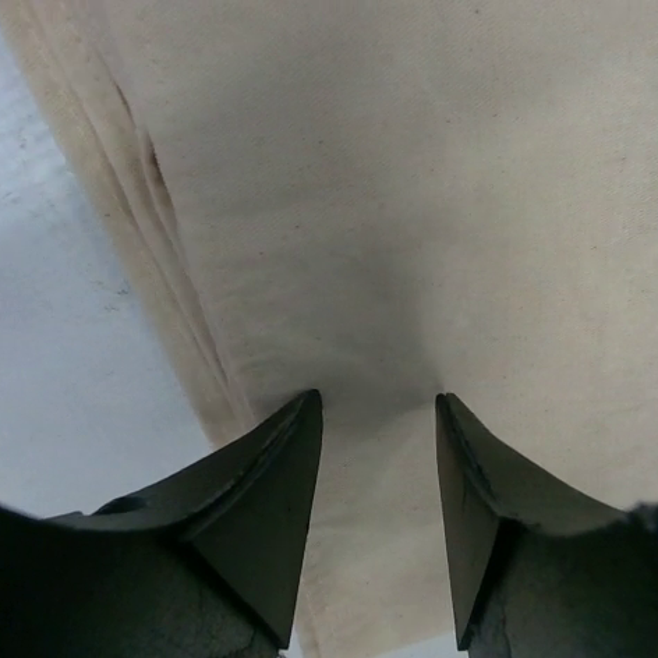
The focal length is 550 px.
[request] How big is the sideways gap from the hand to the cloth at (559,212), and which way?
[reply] 0.048 m to the right.
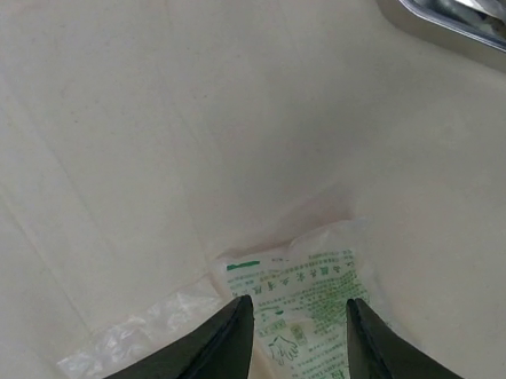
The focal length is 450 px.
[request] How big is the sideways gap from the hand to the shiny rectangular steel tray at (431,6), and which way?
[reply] 0.061 m to the right.
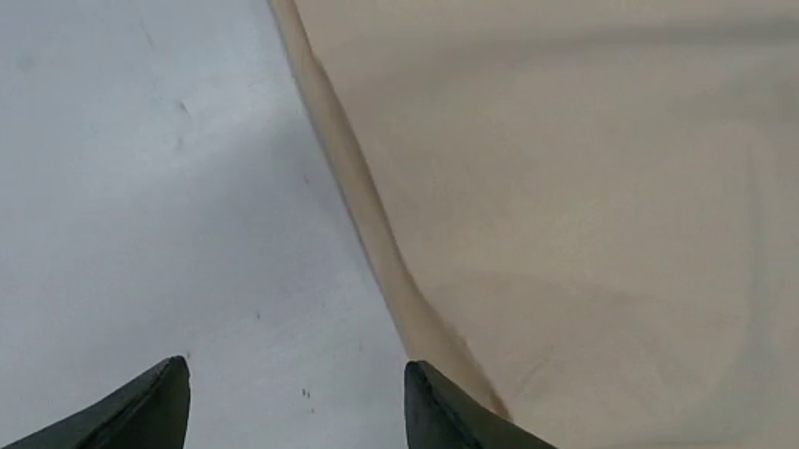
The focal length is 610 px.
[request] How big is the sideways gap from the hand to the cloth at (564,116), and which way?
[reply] 0.127 m to the right.
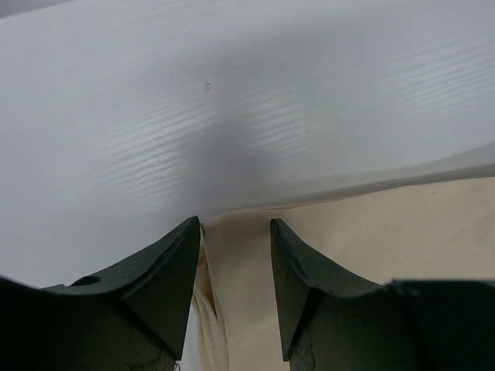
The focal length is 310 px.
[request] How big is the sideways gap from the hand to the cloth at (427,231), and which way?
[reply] 0.112 m to the right.
